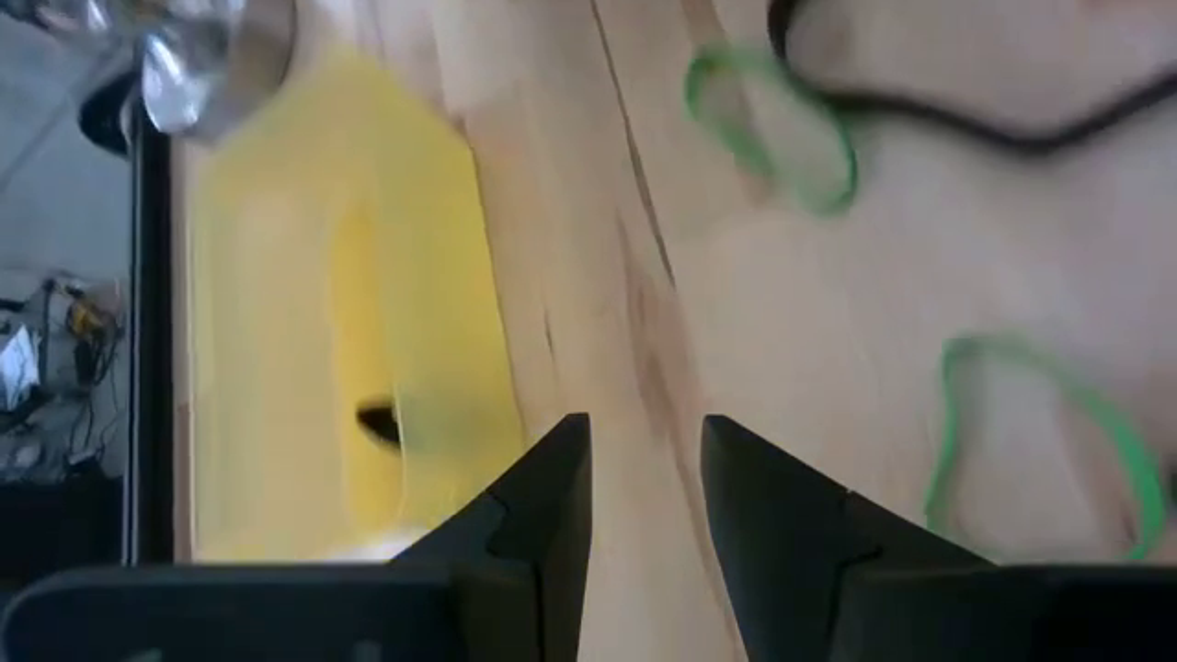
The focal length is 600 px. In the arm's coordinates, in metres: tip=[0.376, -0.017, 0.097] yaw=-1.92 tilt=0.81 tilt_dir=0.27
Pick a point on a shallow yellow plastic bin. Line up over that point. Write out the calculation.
Shallow yellow plastic bin: at (344, 311)
Going straight down, the gripper lands at: (779, 465)
Error right in the image ≈ -0.211 m
Error up in the image ≈ 0.086 m
Image right, in the arm's axes = (cos(yaw), sin(yaw)) = (cos(-1.92), sin(-1.92)) = (-0.342, -0.940)
Image up, in the arm's axes = (-sin(yaw), cos(yaw)) = (0.940, -0.342)
Move = error right · image right + error up · image up = -0.211 · (-0.342, -0.940) + 0.086 · (0.940, -0.342) = (0.153, 0.169) m
New position = tip + move = (0.376, -0.017) + (0.153, 0.169) = (0.529, 0.152) m
Distance to move = √(0.153² + 0.169²) = 0.228 m
Lined up to begin with (within 0.02 m)? 0.228 ≥ 0.02, so no
